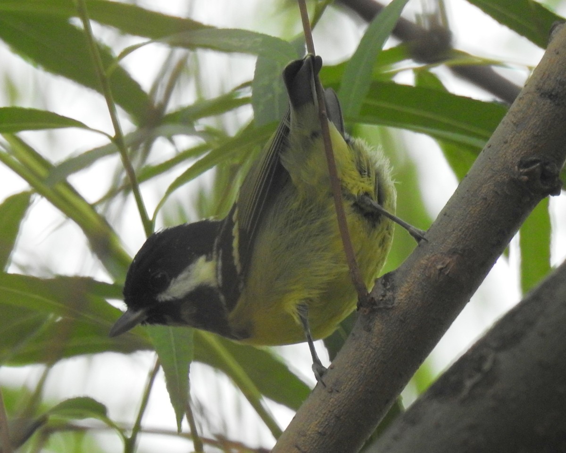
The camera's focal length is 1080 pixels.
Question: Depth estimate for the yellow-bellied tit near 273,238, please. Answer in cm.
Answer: 21.5

